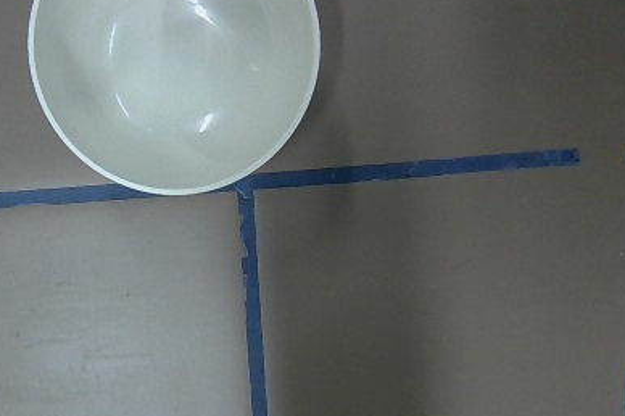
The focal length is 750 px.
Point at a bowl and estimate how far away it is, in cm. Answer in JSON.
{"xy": [176, 34], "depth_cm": 44.7}
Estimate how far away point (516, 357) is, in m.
0.477
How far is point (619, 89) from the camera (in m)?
0.451
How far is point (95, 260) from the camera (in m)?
0.472
